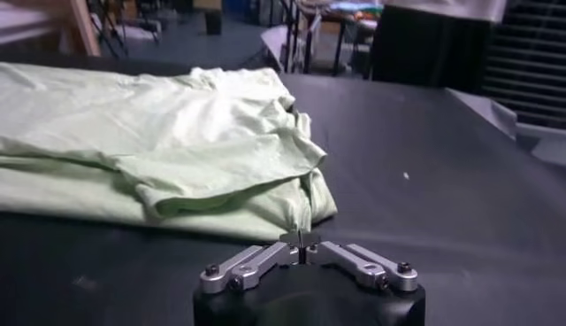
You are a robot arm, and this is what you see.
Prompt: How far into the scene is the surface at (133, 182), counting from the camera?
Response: 25.9 centimeters

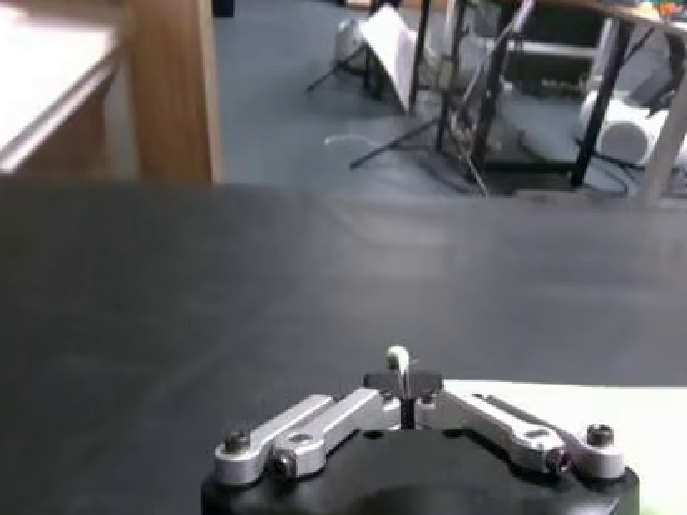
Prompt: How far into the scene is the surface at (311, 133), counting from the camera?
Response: 266.1 centimeters

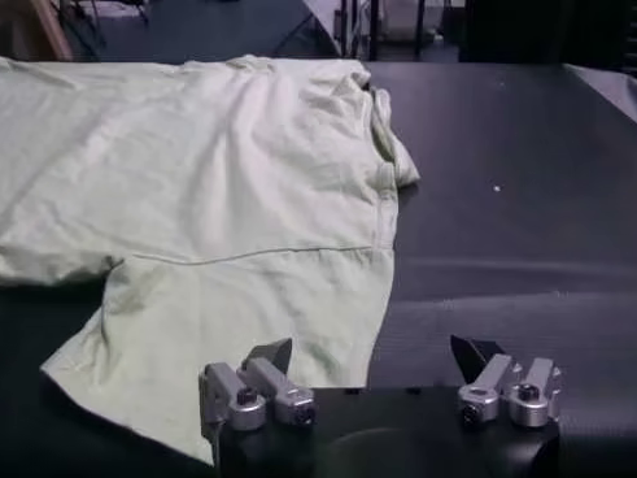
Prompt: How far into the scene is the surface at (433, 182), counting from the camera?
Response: 38.5 centimeters

